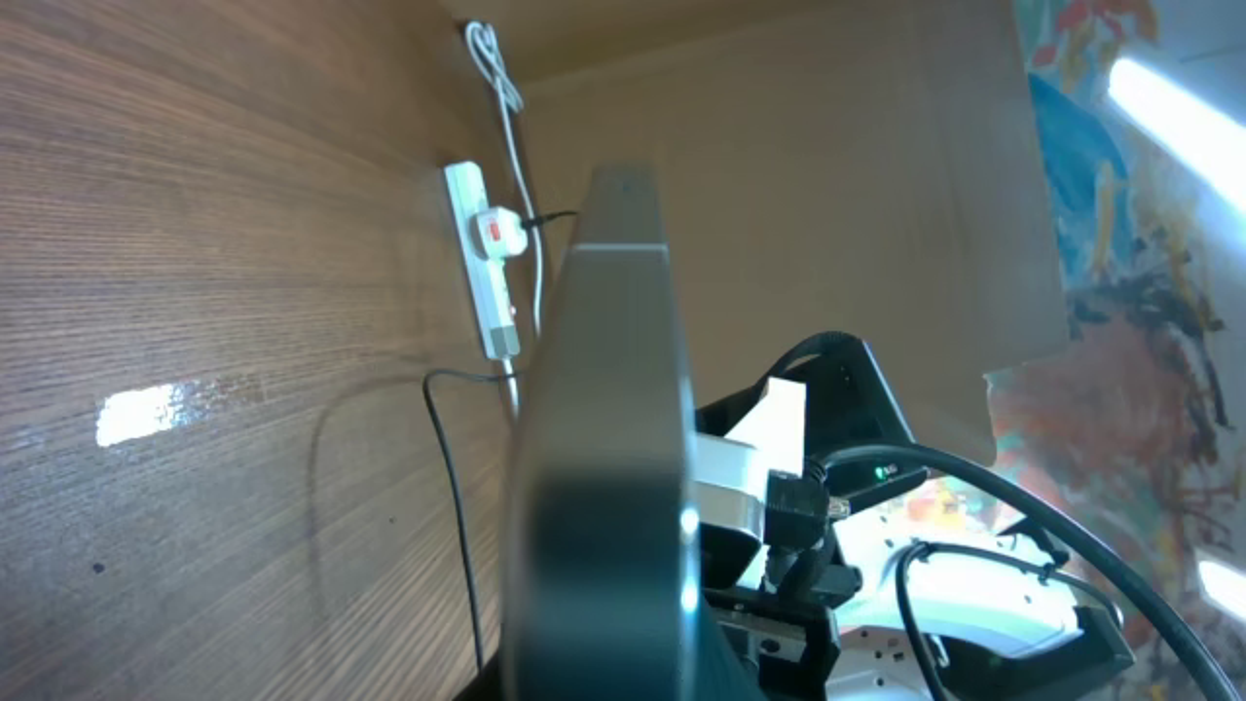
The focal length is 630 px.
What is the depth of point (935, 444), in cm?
103.4
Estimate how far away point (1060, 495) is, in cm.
252.8
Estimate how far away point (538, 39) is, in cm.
88.5
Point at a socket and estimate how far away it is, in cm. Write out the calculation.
Pixel: (464, 178)
Edges: (460, 162), (504, 360)
Apparent size = √((504 − 460)² + (360 − 162)²) = 203 px
Physical size ≈ 20.6 cm
Depth = focal length × physical size / apparent size = 630 × 20.6 / 203 = 63.9 cm
